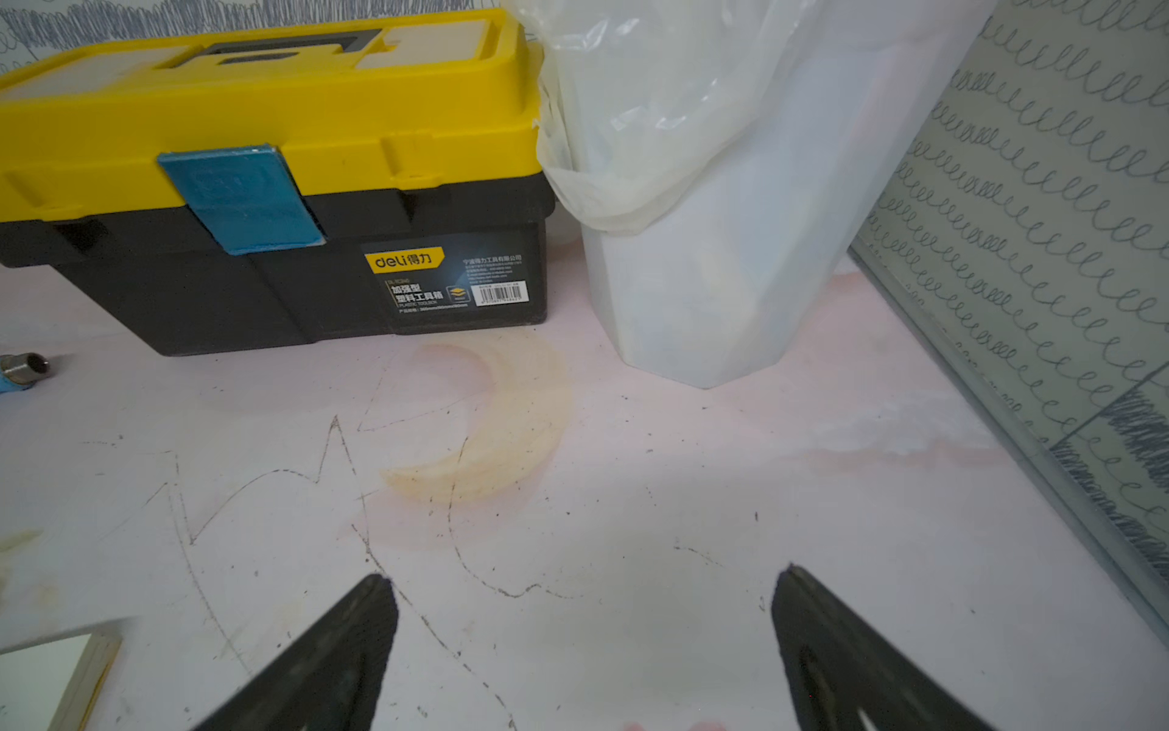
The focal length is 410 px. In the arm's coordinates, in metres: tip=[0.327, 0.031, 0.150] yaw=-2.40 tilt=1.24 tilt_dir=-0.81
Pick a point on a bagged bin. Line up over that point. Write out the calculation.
Bagged bin: at (825, 74)
Where the gripper would land: (594, 692)
Offset right in the picture ≈ 0.089 m
Offset up in the picture ≈ 0.138 m
Picture right, in the arm's axes = (cos(yaw), sin(yaw)) = (cos(-2.40), sin(-2.40)) = (-0.737, -0.675)
Picture up, in the arm's axes = (-sin(yaw), cos(yaw)) = (0.675, -0.737)
Move = offset right × picture right + offset up × picture up = 0.089 × (-0.737, -0.675) + 0.138 × (0.675, -0.737) = (0.028, -0.162) m
Target = tip + move = (0.327, 0.031) + (0.028, -0.162) = (0.355, -0.131) m
Length of the move = √(0.028² + (-0.162)²) = 0.164 m
Lined up already (within 0.02 m)? 0.164 ≥ 0.02, so no
